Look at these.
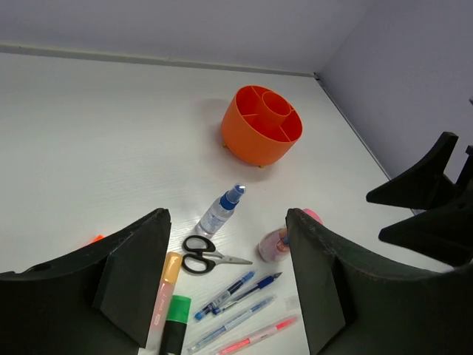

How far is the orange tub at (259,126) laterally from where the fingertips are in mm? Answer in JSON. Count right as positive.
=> {"right_mm": 47}
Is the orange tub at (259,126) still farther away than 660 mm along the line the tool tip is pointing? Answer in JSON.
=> {"answer": false}
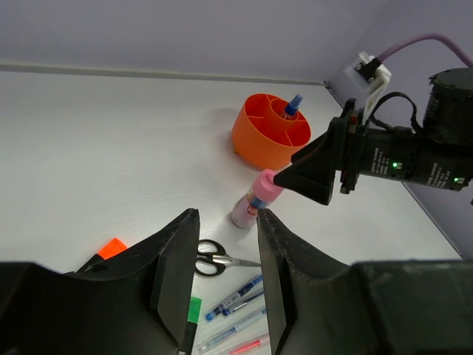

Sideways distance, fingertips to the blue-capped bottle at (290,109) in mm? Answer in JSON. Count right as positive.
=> {"right_mm": 105}
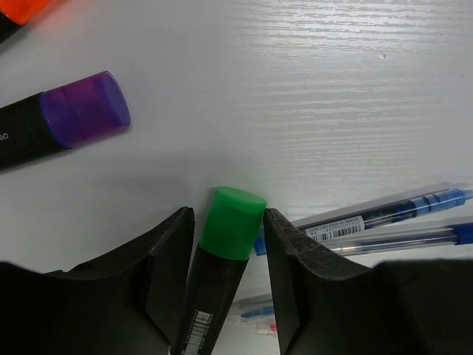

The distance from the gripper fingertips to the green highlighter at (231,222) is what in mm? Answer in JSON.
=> {"answer_mm": 11}
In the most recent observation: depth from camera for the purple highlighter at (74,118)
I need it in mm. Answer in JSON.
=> {"answer_mm": 125}
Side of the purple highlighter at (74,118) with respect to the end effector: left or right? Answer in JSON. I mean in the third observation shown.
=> {"answer": "left"}
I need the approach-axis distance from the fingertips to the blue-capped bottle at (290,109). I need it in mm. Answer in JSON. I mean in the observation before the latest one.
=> {"answer_mm": 364}
